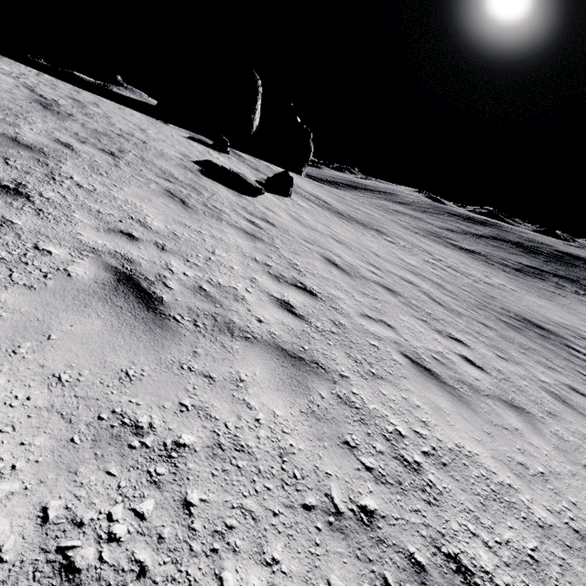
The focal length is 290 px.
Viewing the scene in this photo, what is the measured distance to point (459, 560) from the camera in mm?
2002

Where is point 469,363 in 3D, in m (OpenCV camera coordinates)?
(3.49, 1.39, 5.80)

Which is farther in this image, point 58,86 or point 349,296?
point 58,86

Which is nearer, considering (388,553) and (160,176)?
(388,553)

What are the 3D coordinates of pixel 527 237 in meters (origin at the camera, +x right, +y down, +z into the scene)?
(42.78, -10.09, 53.38)

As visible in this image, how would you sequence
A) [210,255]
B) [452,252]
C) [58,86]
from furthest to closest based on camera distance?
[452,252] > [58,86] > [210,255]

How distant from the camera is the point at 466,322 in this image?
898 cm

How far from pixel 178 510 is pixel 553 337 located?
16.6 m

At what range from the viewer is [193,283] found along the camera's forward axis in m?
3.58

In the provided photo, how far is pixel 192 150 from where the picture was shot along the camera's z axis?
14258mm

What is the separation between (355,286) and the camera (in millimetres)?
7102

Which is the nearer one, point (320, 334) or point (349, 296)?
point (320, 334)

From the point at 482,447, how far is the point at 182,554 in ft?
11.3

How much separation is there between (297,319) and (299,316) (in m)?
0.13

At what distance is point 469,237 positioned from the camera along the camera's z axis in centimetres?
4172

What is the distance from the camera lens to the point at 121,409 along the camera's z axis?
1832 millimetres

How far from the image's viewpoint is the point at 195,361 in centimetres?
248

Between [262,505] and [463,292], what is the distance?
15.4 meters

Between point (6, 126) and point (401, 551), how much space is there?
8336 mm

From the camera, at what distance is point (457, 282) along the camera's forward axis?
1652 cm

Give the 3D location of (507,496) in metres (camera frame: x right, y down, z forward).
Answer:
(2.07, 1.97, 2.83)

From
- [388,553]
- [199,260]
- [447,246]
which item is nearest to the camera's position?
[388,553]

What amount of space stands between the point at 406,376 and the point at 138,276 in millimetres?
3627
